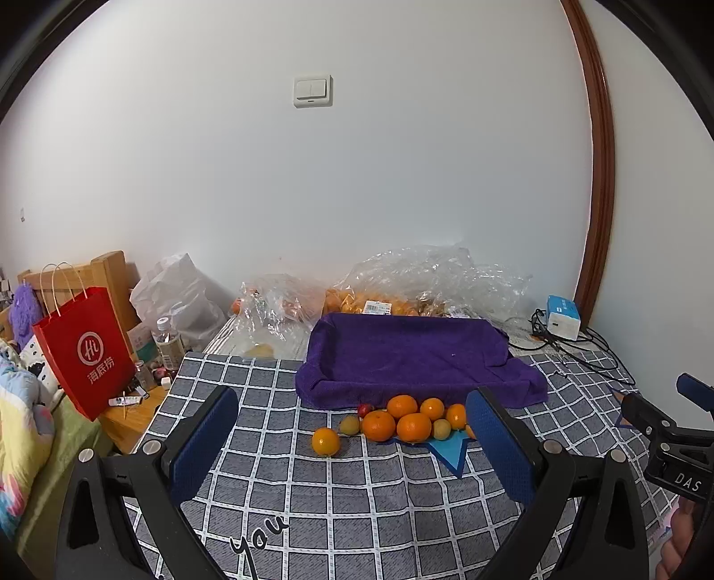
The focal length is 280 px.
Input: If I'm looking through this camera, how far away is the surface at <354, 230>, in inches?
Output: 24.3 in.
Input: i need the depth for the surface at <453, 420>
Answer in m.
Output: 0.314 m.
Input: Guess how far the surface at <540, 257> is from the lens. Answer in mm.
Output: 608 mm.
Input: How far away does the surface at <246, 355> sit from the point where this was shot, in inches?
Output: 17.4 in.
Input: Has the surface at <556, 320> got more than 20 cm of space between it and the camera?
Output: Yes.
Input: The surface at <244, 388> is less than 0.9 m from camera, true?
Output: Yes.
